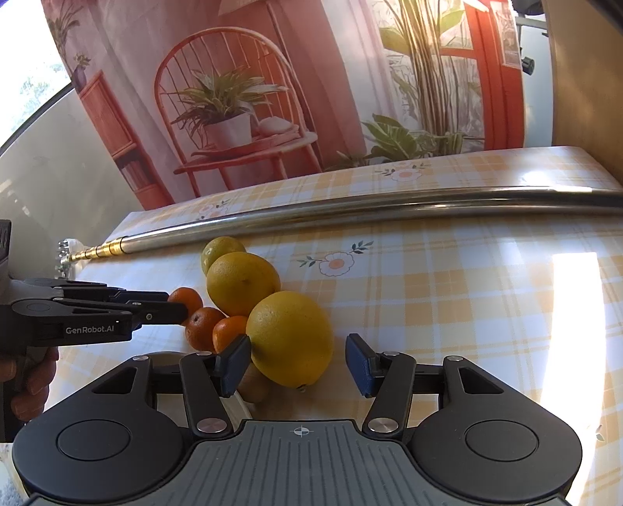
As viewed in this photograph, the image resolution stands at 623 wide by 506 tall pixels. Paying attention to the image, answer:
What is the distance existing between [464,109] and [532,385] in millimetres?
566

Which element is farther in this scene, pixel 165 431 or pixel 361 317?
pixel 361 317

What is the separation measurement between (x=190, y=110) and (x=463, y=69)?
26.21 inches

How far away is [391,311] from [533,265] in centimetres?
12.8

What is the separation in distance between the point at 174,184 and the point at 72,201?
0.636 m

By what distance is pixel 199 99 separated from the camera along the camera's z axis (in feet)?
2.043

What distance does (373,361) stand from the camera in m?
0.099

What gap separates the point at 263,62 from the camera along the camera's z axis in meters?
0.524

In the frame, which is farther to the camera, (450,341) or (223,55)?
(223,55)

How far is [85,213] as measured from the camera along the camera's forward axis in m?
1.058

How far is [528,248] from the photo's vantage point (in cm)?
18.9

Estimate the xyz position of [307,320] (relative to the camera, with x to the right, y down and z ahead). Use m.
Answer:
(0.005, 0.027, 0.162)

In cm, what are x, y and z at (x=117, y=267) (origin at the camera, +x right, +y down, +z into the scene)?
(-28.9, -0.6, 40.1)

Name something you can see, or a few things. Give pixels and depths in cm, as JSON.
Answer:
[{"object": "big yellow lemon", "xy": [289, 337], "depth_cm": 15.6}]

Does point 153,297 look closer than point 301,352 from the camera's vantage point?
No

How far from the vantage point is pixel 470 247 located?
214mm

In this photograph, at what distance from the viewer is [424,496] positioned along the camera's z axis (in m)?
0.035

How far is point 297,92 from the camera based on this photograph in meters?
0.569
